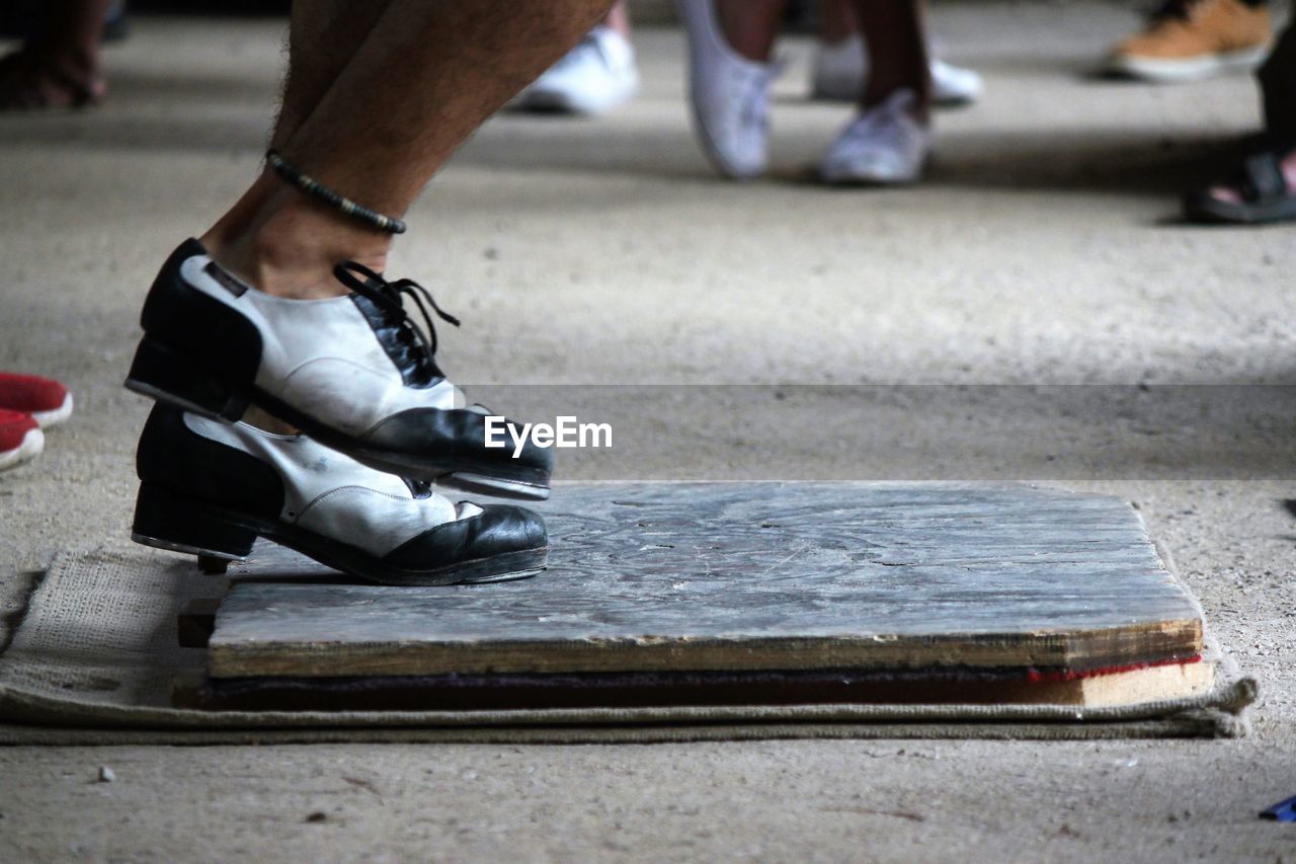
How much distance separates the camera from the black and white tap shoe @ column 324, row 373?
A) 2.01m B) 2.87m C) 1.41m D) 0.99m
C
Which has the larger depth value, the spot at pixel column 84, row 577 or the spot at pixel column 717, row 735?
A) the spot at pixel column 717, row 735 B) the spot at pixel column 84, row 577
B
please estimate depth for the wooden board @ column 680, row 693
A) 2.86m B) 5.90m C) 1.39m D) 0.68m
C
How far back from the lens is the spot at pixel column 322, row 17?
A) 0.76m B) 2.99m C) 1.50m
C
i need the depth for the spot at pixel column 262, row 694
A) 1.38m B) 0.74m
A
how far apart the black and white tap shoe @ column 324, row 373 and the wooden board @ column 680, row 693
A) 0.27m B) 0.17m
A
